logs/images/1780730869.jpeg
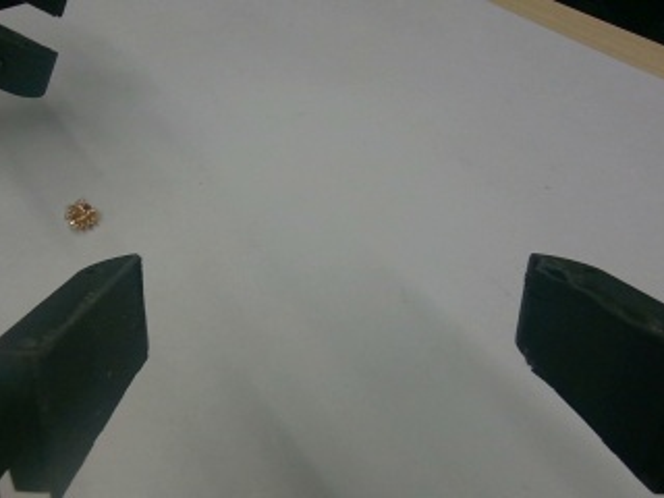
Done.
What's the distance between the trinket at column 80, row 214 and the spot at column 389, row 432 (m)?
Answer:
Just about 0.181m.
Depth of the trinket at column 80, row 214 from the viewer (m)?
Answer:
Around 0.221m.
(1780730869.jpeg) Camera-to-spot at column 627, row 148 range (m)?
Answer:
I'd estimate 0.289m.
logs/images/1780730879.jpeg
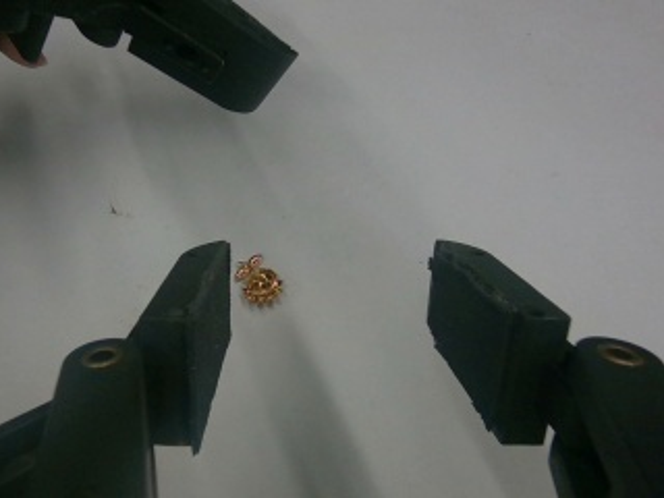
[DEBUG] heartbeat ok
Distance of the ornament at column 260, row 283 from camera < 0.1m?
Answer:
No.
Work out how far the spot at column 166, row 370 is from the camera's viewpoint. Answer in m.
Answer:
Around 0.067m.
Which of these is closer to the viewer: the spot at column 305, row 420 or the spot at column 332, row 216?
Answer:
I'd say the spot at column 305, row 420.
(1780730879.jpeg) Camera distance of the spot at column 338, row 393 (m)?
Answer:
About 0.146m.
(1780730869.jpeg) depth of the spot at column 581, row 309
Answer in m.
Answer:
Depth: 0.082m.
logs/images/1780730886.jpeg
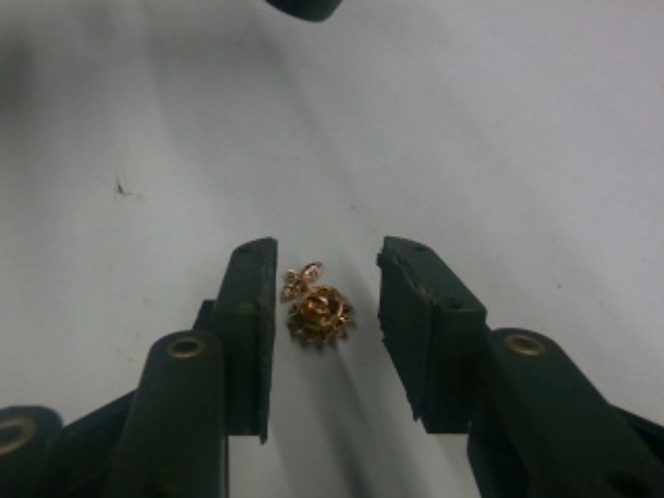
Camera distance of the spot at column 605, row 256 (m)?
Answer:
That's 0.127m.
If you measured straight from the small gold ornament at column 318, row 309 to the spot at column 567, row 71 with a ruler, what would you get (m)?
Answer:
About 0.127m, straight-line.
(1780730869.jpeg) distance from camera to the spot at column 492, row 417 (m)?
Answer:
Maybe 0.180m.
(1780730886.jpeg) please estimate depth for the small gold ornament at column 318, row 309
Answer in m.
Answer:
That's 0.112m.
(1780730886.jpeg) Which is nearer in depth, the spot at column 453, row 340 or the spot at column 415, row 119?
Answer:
It's the spot at column 453, row 340.
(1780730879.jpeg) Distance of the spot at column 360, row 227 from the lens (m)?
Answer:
Somewhere near 0.185m.
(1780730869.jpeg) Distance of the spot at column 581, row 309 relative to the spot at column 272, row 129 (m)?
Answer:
Around 0.226m.
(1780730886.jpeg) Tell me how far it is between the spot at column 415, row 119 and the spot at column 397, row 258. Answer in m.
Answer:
Roughly 0.079m in a straight line.
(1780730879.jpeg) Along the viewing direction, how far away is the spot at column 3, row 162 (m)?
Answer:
0.187m.
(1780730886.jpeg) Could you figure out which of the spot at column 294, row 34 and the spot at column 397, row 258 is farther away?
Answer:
I'd go with the spot at column 294, row 34.
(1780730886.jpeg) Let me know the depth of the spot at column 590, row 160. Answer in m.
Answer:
0.144m from the camera.
